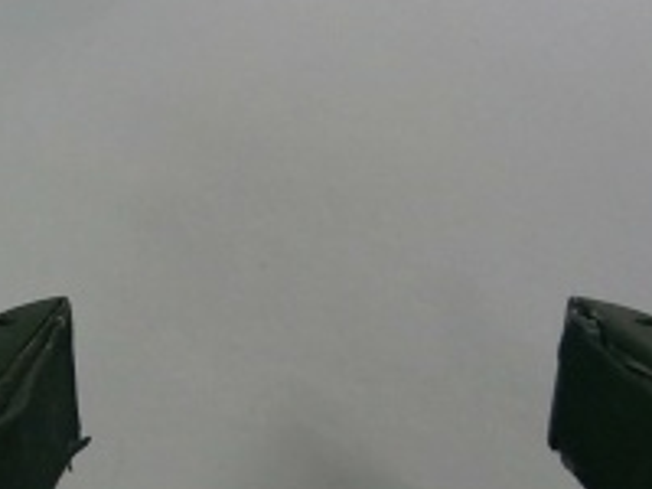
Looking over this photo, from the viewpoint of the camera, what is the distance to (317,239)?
17.5cm

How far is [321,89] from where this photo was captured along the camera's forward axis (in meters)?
0.20

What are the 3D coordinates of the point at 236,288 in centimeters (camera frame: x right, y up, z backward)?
(-2.1, -1.0, -16.4)

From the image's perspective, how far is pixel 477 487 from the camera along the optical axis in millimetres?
144

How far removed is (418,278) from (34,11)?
0.14 meters

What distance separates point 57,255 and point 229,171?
0.05 meters

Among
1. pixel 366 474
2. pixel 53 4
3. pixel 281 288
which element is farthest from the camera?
pixel 53 4

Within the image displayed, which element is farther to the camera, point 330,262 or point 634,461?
point 330,262

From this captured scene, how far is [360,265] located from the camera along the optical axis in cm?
17.2

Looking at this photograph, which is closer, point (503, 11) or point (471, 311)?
point (471, 311)

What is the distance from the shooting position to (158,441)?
14.0 centimetres

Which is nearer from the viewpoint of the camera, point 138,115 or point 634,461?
point 634,461

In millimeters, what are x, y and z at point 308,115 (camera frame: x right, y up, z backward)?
(-5, 35, -198)

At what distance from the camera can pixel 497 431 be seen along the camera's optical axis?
0.15 metres

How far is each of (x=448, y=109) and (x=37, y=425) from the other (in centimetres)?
15.6

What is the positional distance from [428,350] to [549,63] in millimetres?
108

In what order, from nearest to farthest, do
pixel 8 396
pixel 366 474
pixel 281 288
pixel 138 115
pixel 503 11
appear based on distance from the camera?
pixel 8 396 < pixel 366 474 < pixel 281 288 < pixel 138 115 < pixel 503 11

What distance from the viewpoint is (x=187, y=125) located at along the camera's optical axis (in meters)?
0.19

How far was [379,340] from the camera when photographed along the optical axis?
161mm

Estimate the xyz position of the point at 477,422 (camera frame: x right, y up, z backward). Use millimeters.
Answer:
(32, -38, -153)

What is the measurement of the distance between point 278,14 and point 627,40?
0.11m

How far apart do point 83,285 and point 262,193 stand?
5.0 cm

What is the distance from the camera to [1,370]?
0.242ft
